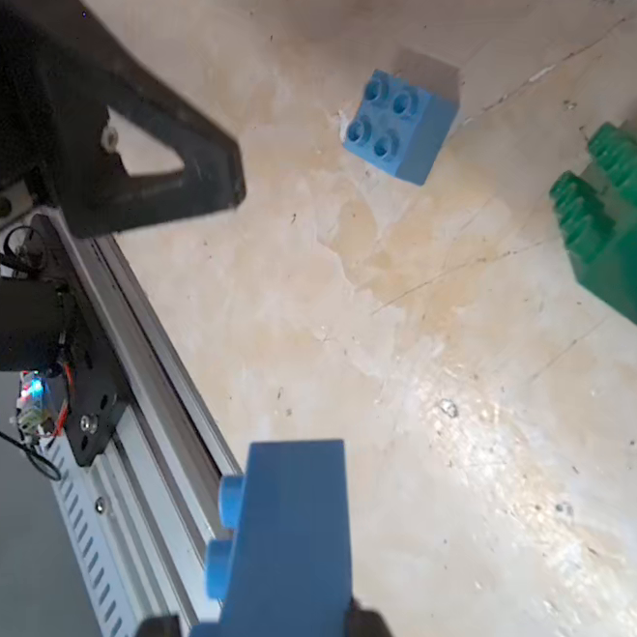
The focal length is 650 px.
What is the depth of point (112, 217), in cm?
18.3
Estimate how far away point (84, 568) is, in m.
0.429
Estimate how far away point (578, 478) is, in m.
0.207
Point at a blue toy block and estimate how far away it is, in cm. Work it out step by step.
Location: (399, 125)
Endpoints: (359, 110), (441, 147)
Apparent size = √((441 - 359)² + (147 - 110)²) = 90 px
Real size ≈ 3.6 cm
Distance from the camera = focal length · real size / apparent size = 650 · 3.6 / 90 = 26.0 cm
